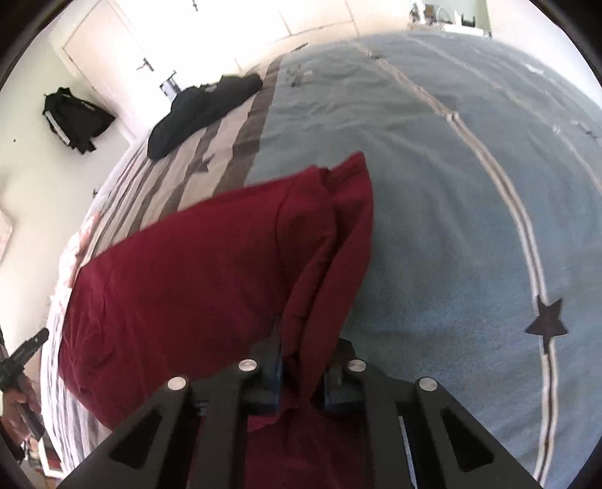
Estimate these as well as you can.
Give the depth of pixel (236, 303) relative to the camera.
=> 5.7 in
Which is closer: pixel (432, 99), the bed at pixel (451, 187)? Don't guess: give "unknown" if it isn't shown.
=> The bed at pixel (451, 187)
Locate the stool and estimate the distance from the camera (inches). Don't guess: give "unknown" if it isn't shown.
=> unknown
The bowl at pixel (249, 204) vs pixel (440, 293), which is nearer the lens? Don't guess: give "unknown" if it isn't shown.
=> unknown
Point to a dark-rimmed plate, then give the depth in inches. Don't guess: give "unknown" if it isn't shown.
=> unknown
